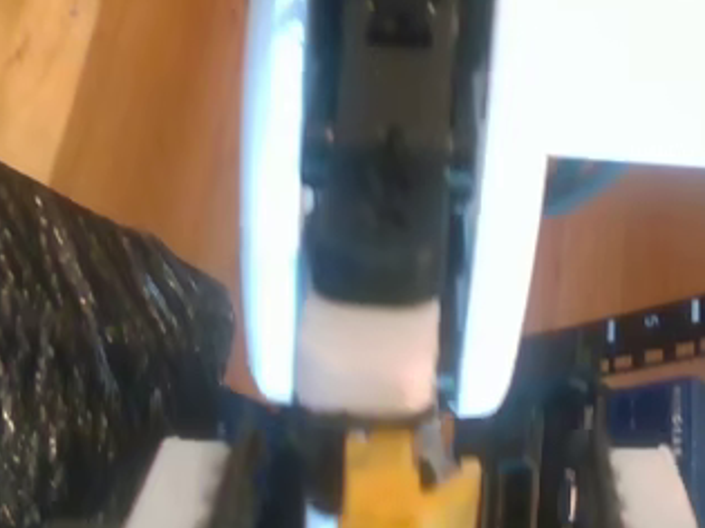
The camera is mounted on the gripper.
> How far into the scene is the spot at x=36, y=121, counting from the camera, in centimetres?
73.5 cm.
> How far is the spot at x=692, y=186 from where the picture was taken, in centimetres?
302.0 cm.
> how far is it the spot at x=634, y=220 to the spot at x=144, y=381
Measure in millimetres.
2265 mm.
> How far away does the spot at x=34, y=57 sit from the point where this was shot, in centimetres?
73.9 cm.
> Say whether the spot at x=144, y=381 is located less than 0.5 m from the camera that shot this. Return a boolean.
False
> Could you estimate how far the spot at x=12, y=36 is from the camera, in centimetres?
73.1 cm.
